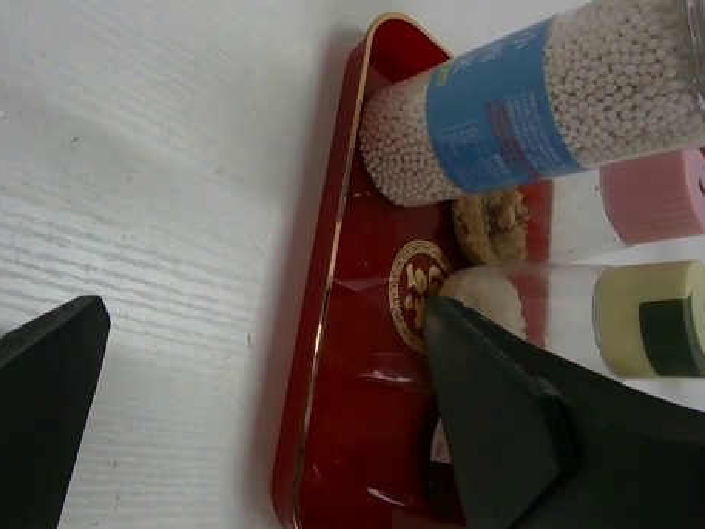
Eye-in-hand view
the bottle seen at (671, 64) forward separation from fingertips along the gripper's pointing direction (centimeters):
7
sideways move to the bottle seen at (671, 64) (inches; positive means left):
-5
